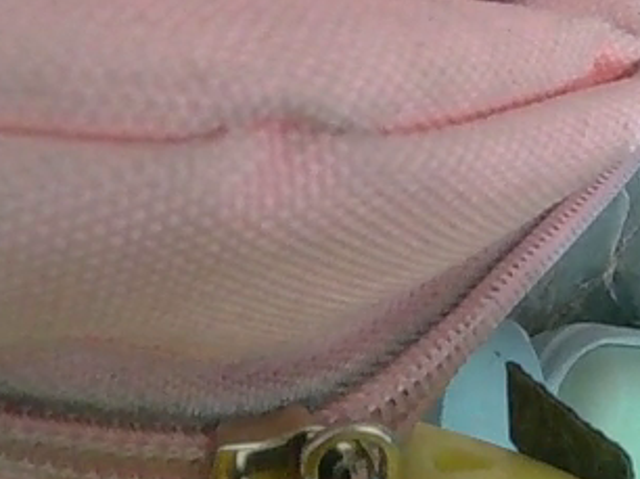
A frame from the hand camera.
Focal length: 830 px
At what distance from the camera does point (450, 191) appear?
7.1 cm
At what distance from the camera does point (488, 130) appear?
7.3 cm
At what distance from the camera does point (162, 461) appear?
7.8 cm
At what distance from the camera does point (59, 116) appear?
6.3 cm
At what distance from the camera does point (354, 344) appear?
7.8 cm
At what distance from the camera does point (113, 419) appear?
7.8 cm
